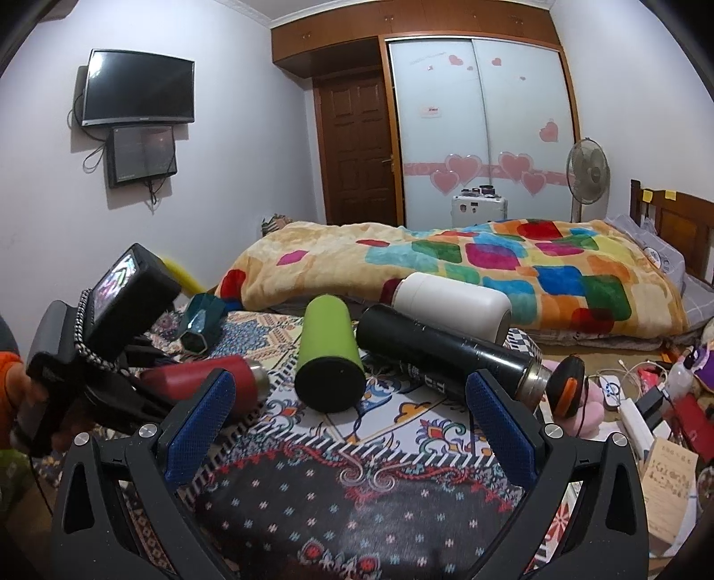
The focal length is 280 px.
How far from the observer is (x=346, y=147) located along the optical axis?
2.576 metres

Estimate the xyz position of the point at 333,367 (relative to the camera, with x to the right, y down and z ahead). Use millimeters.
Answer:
(-14, 60, 228)

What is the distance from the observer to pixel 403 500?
15.2cm

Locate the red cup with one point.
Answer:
(201, 377)

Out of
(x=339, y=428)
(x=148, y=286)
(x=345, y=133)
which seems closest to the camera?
(x=148, y=286)

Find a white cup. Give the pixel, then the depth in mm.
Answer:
[451,308], 282 mm

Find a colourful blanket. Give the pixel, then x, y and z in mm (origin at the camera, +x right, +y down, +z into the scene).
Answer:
[446,263], at (247, -81, 670)

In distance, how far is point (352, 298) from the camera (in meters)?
0.638

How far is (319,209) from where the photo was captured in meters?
2.968

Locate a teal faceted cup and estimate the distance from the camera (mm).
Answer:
(201, 321), 356 mm

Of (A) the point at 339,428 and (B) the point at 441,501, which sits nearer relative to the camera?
(B) the point at 441,501

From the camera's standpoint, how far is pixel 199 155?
1.337 m

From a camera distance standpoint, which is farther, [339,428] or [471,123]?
[471,123]

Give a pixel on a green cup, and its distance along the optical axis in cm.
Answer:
(328, 357), 22.6 cm

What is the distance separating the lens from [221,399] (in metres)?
0.097

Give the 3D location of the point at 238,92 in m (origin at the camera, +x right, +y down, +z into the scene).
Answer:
(-0.830, -1.511, 1.511)

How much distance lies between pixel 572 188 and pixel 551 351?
1323 mm

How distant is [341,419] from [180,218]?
1.513 meters

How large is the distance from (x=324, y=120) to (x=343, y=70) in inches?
24.77

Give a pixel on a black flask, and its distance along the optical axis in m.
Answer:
(446,357), 0.228 m

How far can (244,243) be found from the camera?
1.856 m

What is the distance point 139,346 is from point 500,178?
2.242 metres

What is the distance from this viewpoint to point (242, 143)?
5.571ft
